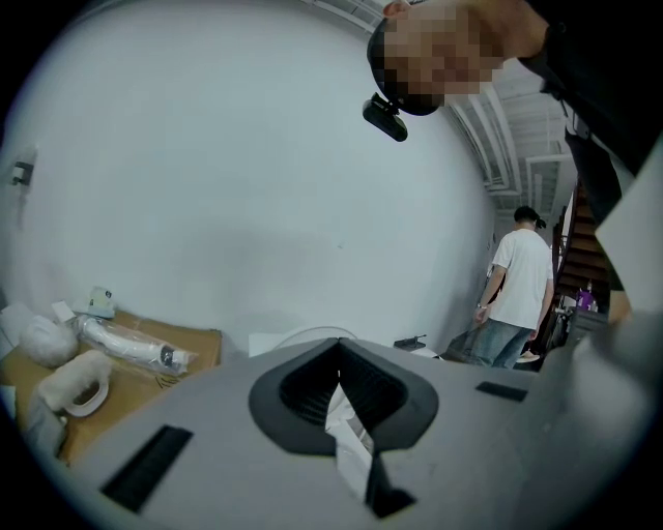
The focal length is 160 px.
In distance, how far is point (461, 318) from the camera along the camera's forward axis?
1.576 metres

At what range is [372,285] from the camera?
736mm

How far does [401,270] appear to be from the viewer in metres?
0.823

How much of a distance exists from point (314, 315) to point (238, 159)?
627 mm

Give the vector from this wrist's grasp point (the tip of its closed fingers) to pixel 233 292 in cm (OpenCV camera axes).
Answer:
(-33.7, 4.4, 35.4)

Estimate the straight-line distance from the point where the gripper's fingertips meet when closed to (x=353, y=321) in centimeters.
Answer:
65.9

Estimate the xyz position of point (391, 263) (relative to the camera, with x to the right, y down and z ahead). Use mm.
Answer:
(298, 2, 774)

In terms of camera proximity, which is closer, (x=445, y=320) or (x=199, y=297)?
(x=199, y=297)

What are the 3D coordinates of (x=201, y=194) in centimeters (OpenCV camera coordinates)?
(-40.1, -21.2, 37.1)

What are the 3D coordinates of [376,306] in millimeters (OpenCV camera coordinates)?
(225, 227, 776)

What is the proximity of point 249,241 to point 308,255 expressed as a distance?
0.687 feet

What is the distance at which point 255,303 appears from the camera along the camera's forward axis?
0.502 meters

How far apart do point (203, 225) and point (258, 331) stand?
409 millimetres

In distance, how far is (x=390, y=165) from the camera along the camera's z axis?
0.680 metres

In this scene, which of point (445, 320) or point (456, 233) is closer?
point (456, 233)

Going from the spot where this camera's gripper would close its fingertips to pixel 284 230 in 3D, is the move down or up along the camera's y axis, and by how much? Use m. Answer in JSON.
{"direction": "up", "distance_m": 0.166}

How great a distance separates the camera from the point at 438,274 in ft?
3.423

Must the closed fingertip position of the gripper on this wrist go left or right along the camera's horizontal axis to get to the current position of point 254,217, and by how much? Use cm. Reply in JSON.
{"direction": "left", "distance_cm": 26.1}

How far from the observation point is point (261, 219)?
1.552 feet

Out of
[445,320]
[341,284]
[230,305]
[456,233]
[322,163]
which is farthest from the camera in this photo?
[445,320]

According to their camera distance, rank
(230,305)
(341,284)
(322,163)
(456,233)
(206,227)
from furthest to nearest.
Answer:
(456,233)
(341,284)
(322,163)
(230,305)
(206,227)

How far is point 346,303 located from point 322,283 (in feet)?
0.528

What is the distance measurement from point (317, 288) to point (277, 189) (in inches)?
15.27

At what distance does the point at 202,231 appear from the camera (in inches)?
15.47

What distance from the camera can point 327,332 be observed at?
15.50 inches

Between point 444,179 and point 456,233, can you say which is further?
point 456,233

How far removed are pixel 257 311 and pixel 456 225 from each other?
1.527 m
